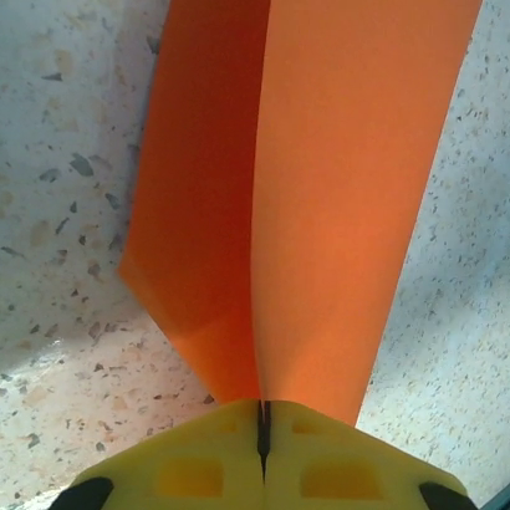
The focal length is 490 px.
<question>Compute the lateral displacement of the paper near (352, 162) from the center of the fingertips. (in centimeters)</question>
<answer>2.2 centimeters to the right.</answer>
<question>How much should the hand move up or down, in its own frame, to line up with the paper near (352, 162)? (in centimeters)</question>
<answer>3.6 centimeters up.</answer>
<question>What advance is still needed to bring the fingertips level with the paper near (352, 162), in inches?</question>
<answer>2.1 inches.</answer>
